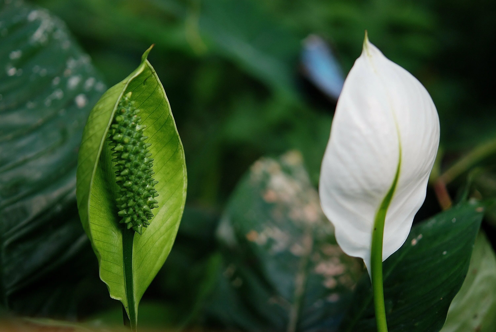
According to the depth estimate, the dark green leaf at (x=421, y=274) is 328 mm from the camera.
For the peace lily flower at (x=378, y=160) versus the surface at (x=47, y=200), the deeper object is the surface at (x=47, y=200).
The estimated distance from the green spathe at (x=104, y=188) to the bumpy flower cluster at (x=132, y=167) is 23 mm.
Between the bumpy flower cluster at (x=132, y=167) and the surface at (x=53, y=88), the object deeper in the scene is the surface at (x=53, y=88).
